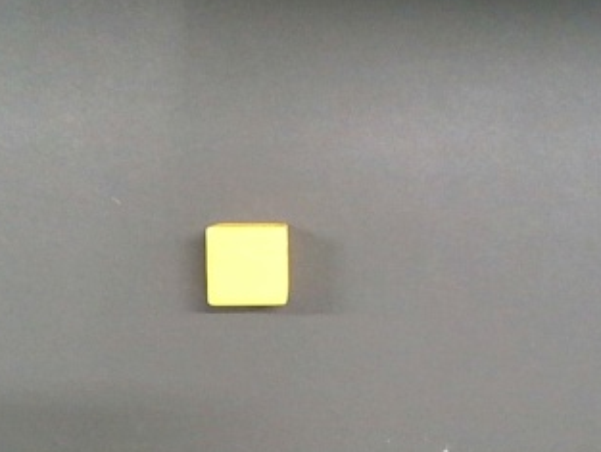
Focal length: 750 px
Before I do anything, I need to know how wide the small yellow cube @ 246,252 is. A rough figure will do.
about 5 centimetres
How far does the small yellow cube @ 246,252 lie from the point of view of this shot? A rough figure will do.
about 46 centimetres
